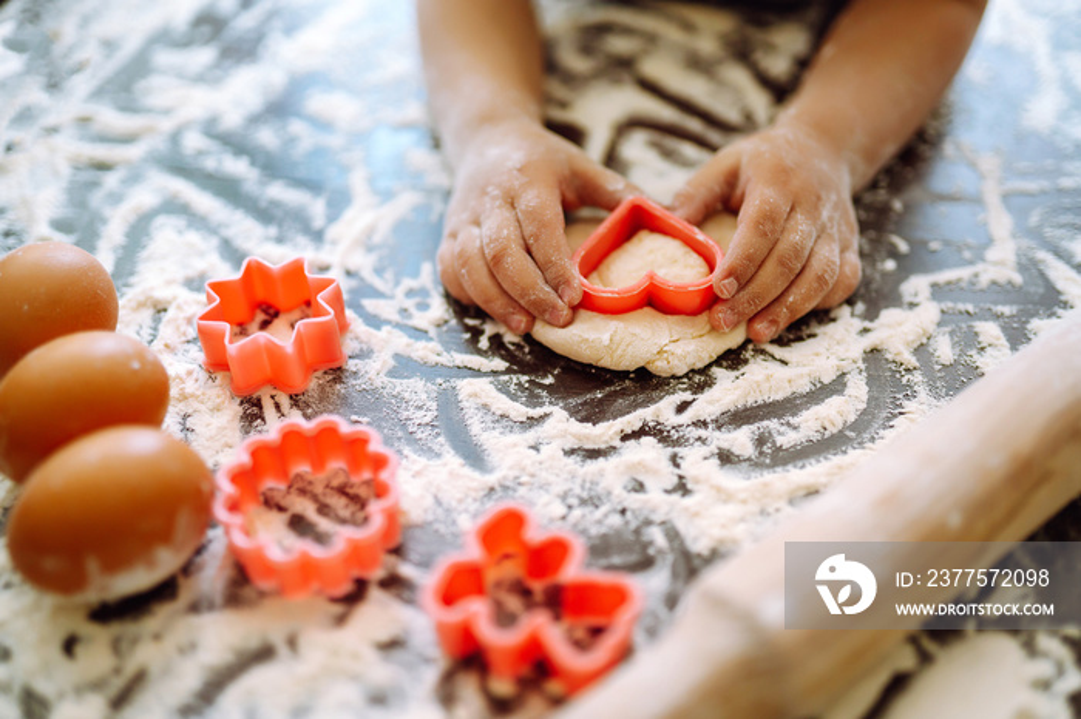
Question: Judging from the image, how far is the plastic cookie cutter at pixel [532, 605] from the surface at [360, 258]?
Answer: approx 168 millimetres

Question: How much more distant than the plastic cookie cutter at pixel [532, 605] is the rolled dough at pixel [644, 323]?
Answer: About 63 millimetres.

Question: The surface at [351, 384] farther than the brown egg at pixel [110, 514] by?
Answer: I'd say 85 millimetres.

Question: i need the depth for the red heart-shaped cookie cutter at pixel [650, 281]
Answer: Maybe 386 millimetres.

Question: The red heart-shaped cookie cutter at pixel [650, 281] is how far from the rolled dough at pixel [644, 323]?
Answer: Roughly 15 millimetres in a straight line.

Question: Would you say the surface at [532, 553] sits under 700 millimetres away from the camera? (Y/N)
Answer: Y

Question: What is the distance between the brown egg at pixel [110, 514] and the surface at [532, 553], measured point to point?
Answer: Best guess: 115 millimetres.

